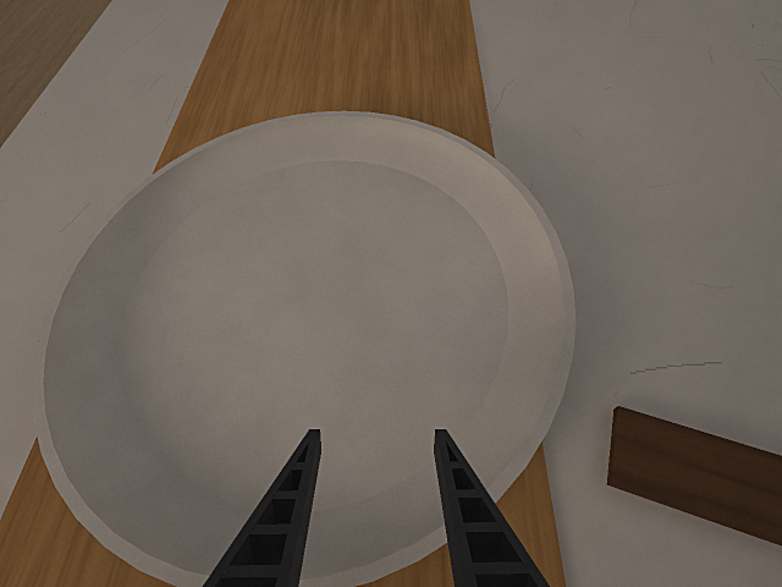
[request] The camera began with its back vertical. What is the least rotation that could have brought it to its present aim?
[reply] approximately 60°
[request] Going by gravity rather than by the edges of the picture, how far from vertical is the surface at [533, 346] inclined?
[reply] approximately 58°
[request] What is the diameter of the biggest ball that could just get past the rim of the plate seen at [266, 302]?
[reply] approximately 22 centimeters
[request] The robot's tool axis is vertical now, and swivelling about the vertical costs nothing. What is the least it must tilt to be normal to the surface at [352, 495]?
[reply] approximately 1°
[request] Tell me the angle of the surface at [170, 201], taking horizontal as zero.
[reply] approximately 34°
